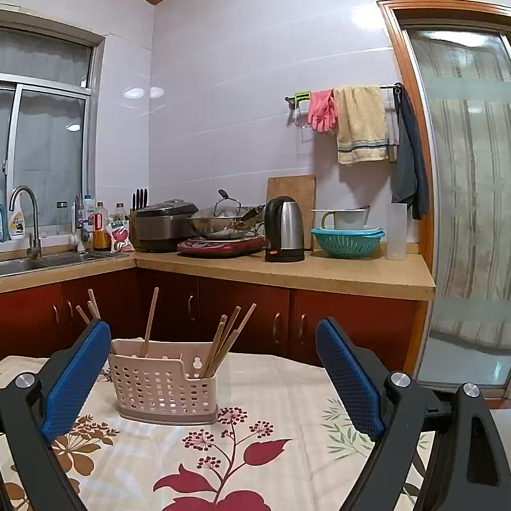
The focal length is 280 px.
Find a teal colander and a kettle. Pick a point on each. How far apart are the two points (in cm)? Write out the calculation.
Teal colander: at (339, 243), depth ≈ 97.9 cm
Kettle: at (283, 218), depth ≈ 97.1 cm
Difference across the image ≈ 23.9 cm
Depth difference = 97.9 − 97.1 = 0.8 cm
Straight-line distance = √(difference across the image² + depth difference²) = √(23.9² + 0.8²) = 23.9 cm
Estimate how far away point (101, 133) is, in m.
1.651
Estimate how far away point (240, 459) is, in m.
0.349
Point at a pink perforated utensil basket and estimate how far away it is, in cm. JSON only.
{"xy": [158, 387], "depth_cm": 43.1}
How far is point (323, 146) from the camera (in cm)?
123.0
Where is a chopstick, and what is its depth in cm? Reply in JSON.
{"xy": [146, 342], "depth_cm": 48.3}
